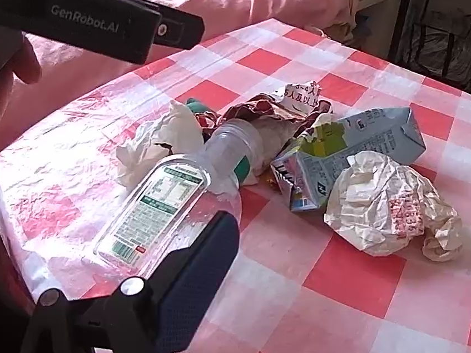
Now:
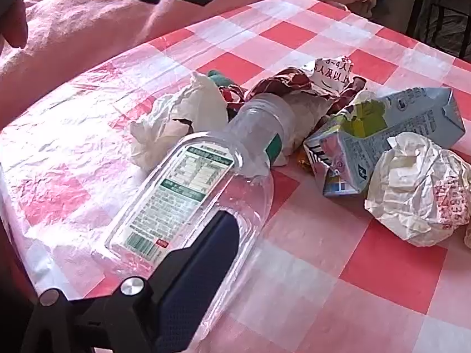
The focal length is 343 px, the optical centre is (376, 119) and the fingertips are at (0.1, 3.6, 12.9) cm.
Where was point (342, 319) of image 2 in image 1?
[306, 321]
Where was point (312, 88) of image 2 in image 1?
[276, 113]
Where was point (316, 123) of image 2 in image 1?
[283, 145]
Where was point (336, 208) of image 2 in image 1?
[301, 222]
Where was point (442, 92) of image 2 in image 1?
[402, 112]
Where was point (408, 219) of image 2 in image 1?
[364, 231]
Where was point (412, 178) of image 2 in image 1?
[368, 193]
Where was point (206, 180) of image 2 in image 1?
[179, 196]
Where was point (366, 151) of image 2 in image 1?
[326, 169]
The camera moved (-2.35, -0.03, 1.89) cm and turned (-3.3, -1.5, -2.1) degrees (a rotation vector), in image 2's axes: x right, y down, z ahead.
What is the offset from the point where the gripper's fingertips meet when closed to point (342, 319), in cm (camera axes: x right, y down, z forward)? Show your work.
Same point in image 1: (306, 321)
Lens distortion: too large to triangulate
Depth ≈ 16.4 cm
Right of the camera ≈ -1.9 cm
Down from the camera ≈ 11.0 cm
Offset = (right, down, depth) - fingertips = (-1.9, 11.0, 16.4) - (0.1, 3.6, 12.9) = (-2.0, 7.4, 3.5) cm
Would the fingertips close on that exact spot? no
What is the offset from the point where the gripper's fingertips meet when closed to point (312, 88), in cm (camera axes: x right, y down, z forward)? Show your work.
Same point in image 1: (276, 113)
Lens distortion: too large to triangulate
Depth ≈ 23.6 cm
Right of the camera = (x - centre x) * depth / focal length = (312 - 376) * 23.6 / 343 = -4.4 cm
Down from the camera = (y - centre y) * depth / focal length = (88 - 119) * 23.6 / 343 = -2.1 cm
Offset = (right, down, depth) - fingertips = (-4.4, -2.1, 23.6) - (0.1, 3.6, 12.9) = (-4.5, -5.7, 10.7) cm
Would the fingertips close on that exact spot? no
